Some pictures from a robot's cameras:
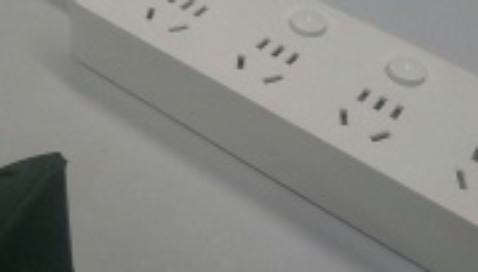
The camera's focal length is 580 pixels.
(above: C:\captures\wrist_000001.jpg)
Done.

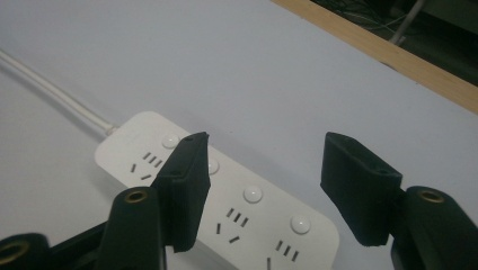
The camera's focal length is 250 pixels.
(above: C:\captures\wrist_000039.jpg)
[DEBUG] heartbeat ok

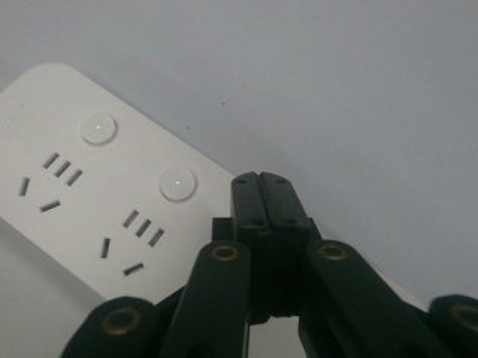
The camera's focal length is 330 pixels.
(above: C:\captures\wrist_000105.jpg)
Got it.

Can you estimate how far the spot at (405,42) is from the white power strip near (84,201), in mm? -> Around 203 mm
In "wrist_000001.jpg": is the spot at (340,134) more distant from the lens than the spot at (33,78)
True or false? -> False
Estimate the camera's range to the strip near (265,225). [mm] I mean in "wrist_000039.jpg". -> Around 177 mm
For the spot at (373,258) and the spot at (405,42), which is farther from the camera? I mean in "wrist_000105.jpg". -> The spot at (405,42)
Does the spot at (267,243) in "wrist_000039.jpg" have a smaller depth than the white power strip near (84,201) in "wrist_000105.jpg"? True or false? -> False
